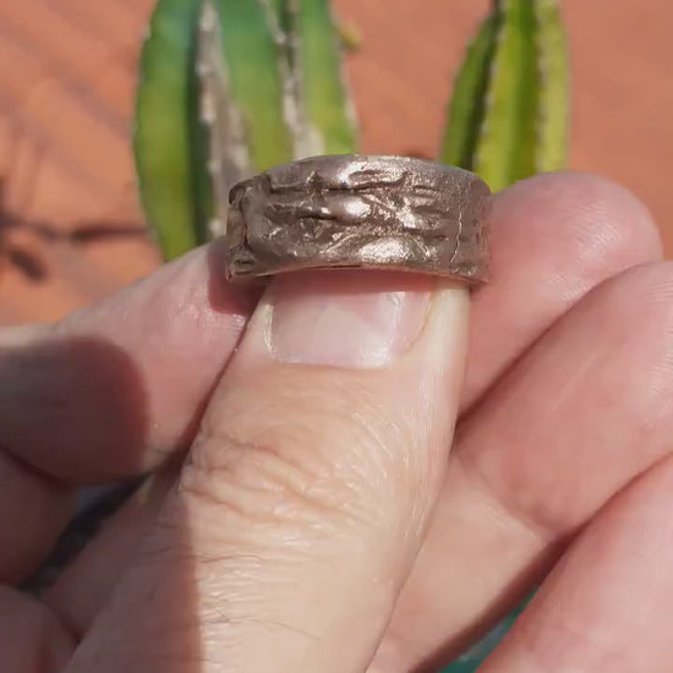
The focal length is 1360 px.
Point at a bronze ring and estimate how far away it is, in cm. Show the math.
Location: (359, 218)
Opposite edges: (226, 223), (483, 218)
Size in pixels = sqrt((483 - 226)**2 + (223 - 218)**2) = 257 px
Physical size ~ 2.2 cm
Depth = focal length * physical size / size in pixels = 1360 * 2.2 / 257 = 11.6 cm
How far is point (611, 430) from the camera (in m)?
0.139
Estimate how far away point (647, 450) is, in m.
0.139
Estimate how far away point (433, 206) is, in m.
0.120
